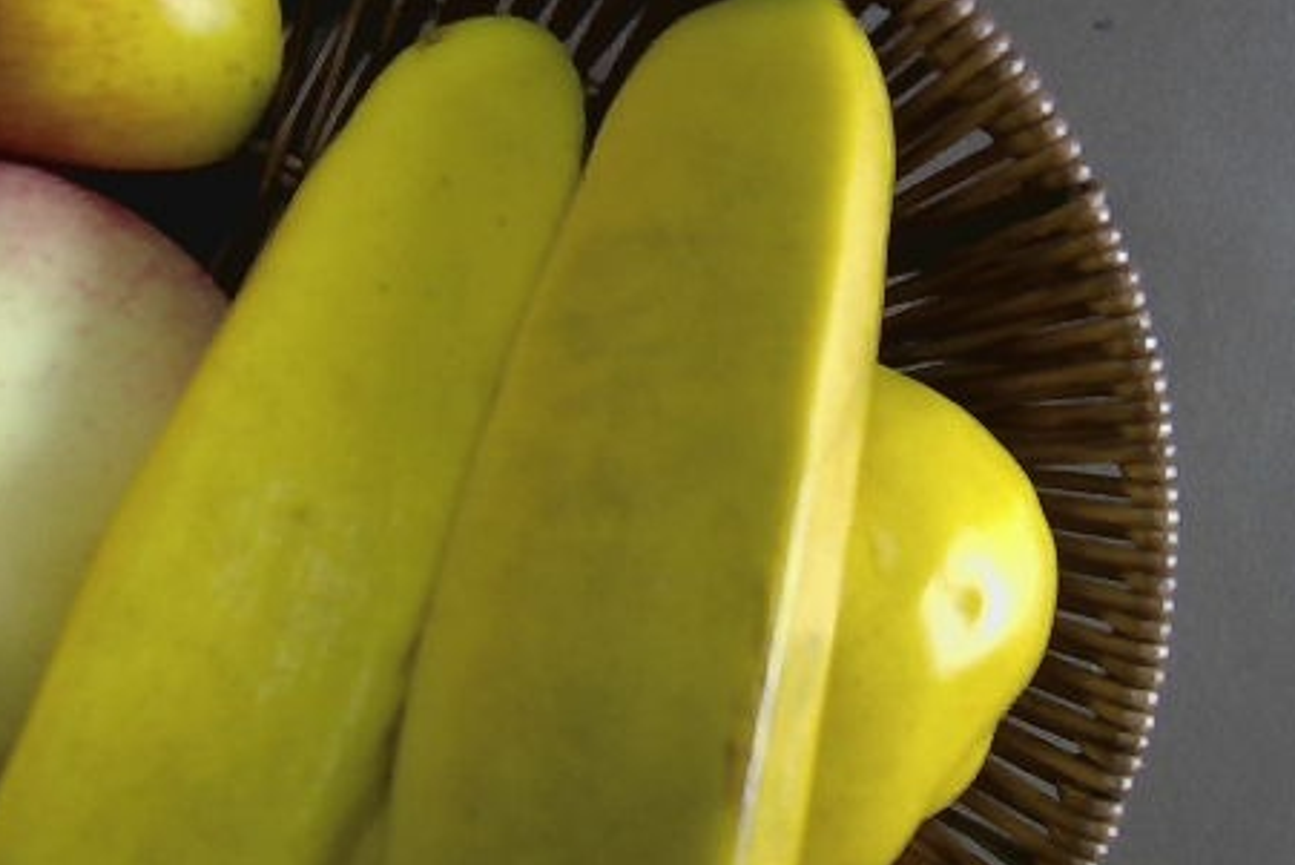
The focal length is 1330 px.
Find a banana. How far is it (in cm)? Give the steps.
Pixel: (615, 688)
Endpoints: (448, 544), (837, 602)
Size in the image = sqrt((837 - 448)^2 + (602 - 544)^2) = 393 px
Real size ≈ 3.9 cm
Depth = focal length * real size / size in the image = 1330 * 3.9 / 393 = 13.2 cm
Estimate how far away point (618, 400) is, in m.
0.131
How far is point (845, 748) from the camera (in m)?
0.155
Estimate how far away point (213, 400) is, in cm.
14.2
